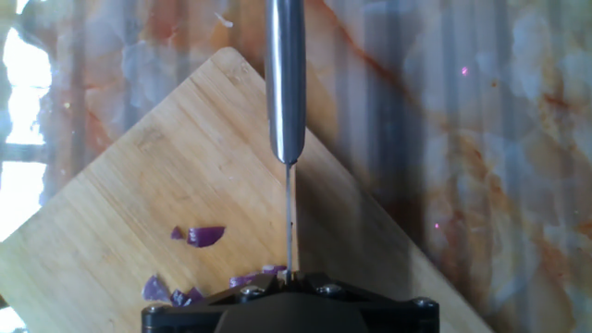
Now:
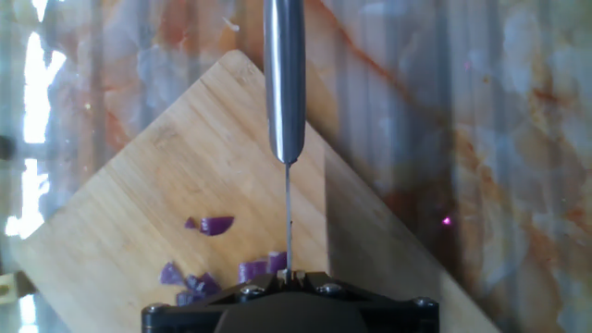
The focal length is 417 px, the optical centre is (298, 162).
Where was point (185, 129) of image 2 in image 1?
[173, 130]
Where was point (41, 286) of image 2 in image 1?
[11, 300]
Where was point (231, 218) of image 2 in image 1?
[222, 228]
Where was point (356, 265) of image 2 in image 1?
[356, 280]
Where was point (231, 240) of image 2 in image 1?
[222, 253]
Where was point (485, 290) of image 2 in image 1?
[493, 307]
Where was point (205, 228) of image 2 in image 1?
[193, 238]
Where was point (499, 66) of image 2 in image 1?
[508, 69]
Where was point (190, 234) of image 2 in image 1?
[176, 245]
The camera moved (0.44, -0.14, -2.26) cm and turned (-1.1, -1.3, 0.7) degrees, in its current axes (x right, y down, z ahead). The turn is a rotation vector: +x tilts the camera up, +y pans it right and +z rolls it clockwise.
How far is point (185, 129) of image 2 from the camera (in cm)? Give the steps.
Same point in image 1: (173, 130)
Lens distortion: small
Without the rotation = (173, 130) rotated by (1.1, 1.3, -0.7) degrees = (183, 124)
Disparity in y = 124 - 129 = -5 px, too small to triangulate
Depth by eye: about 32.3 cm
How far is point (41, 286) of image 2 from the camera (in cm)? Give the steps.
Same point in image 1: (11, 300)
Lens distortion: small
Without the rotation = (11, 300) rotated by (1.1, 1.3, -0.7) degrees = (28, 293)
Disparity in x = 28 - 41 = -13 px
Pixels from centre = 28 - 298 = -270 px
Depth = (focal length * move right - pixels from centre * move ahead) / disparity = (417 * 0.44 - (-270) * (-2.26)) / (-13) = (183.48 - 610.2) / (-13) = -426.72 / (-13) = 32.8 cm
